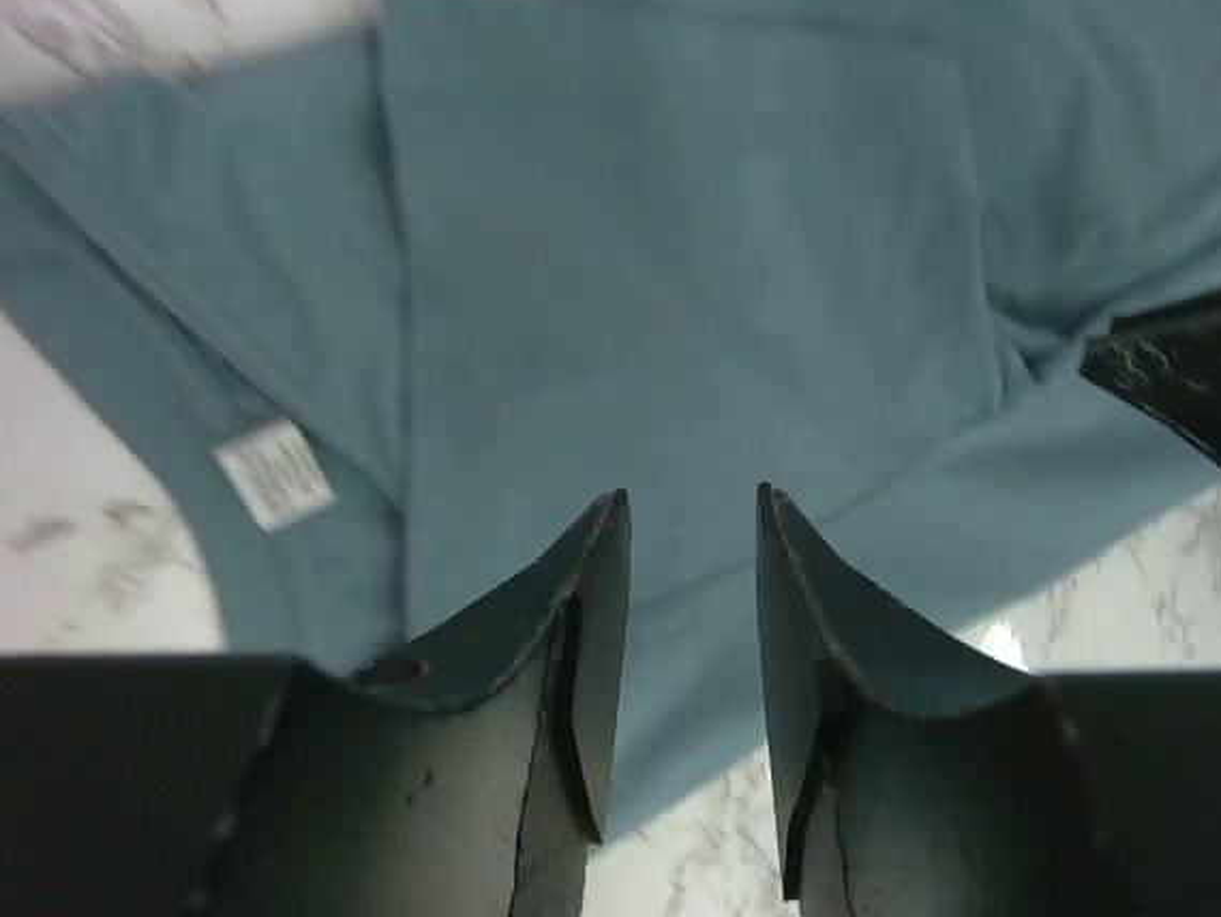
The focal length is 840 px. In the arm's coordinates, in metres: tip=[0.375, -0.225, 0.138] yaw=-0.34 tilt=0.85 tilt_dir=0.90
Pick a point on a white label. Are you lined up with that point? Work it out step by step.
White label: at (279, 478)
Where the gripper would land if it went straight down: (559, 436)
Gap right in the image ≈ -0.080 m
Gap up in the image ≈ -0.008 m
Image right, in the arm's axes = (cos(yaw), sin(yaw)) = (cos(-0.34), sin(-0.34)) = (0.943, -0.333)
Image up, in the arm's axes = (-sin(yaw), cos(yaw)) = (0.333, 0.943)
Move = gap right × image right + gap up × image up = -0.080 × (0.943, -0.333) + (-0.008) × (0.333, 0.943) = (-0.078, 0.019) m
Target = tip + move = (0.375, -0.225) + (-0.078, 0.019) = (0.297, -0.206) m
Distance to move = √((-0.078)² + 0.019²) = 0.080 m
Lined up (within 0.02 m)? 0.080 ≥ 0.02, so no
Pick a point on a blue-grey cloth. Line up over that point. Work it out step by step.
Blue-grey cloth: at (782, 208)
Where the gripper would land if it went straight down: (559, 436)
Gap right in the image ≈ 0.077 m
Gap up in the image ≈ 0.074 m
Image right, in the arm's axes = (cos(yaw), sin(yaw)) = (cos(-0.34), sin(-0.34)) = (0.943, -0.333)
Image up, in the arm's axes = (-sin(yaw), cos(yaw)) = (0.333, 0.943)
Move = gap right × image right + gap up × image up = 0.077 × (0.943, -0.333) + 0.074 × (0.333, 0.943) = (0.097, 0.044) m
Target = tip + move = (0.375, -0.225) + (0.097, 0.044) = (0.472, -0.181) m
Distance to move = √(0.097² + 0.044²) = 0.107 m
Lined up before the move (within 0.02 m)? 0.107 ≥ 0.02, so no
